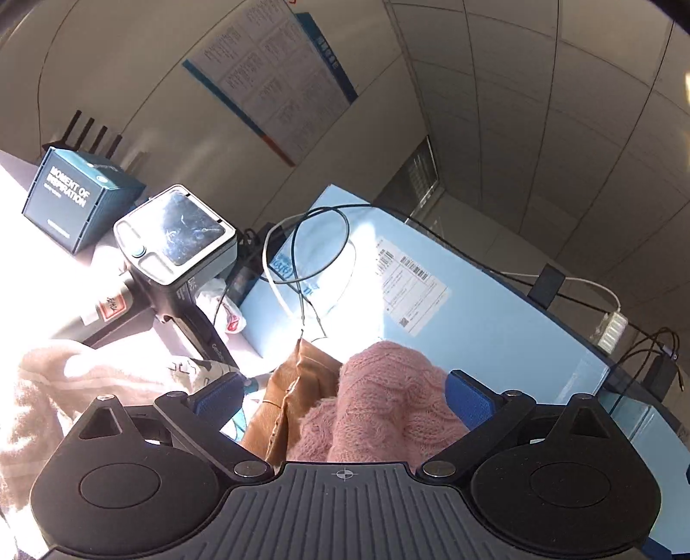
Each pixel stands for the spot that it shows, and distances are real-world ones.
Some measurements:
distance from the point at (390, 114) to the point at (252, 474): 3.01 m
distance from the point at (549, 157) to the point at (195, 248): 2.81 m
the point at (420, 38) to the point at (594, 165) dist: 1.62 m
